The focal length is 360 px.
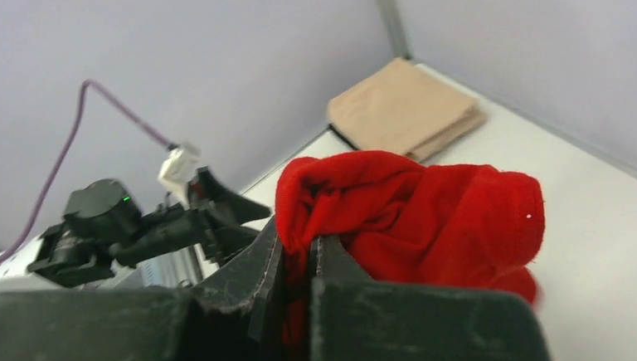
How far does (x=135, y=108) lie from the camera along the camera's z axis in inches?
28.07

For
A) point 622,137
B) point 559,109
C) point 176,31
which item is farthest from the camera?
point 176,31

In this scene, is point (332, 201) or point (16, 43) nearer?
point (332, 201)

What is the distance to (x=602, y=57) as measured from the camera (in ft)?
1.562

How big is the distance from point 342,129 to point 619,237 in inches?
19.63

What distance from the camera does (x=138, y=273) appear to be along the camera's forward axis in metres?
0.871

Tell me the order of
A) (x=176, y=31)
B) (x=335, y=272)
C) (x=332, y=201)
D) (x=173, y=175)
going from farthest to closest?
1. (x=176, y=31)
2. (x=173, y=175)
3. (x=332, y=201)
4. (x=335, y=272)

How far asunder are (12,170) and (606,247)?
1017 mm

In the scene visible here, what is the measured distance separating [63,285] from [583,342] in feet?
2.156

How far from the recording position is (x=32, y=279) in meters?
0.426

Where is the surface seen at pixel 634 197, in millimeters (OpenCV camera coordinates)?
(463, 24, 525)

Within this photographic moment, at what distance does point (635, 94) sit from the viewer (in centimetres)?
47.0

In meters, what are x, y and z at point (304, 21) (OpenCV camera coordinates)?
(-0.030, -0.348, 0.780)

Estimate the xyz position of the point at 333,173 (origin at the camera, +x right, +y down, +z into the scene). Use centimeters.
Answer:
(0.5, -0.3, 12.6)

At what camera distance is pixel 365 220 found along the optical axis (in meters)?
0.137

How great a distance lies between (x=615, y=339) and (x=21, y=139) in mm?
983

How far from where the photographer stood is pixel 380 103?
0.771 meters

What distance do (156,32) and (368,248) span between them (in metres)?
0.683

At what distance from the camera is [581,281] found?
1.606 ft

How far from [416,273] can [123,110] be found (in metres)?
0.711

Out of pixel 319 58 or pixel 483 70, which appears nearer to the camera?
pixel 483 70

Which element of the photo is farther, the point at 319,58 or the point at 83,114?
the point at 319,58

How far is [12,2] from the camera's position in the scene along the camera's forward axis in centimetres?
54.0
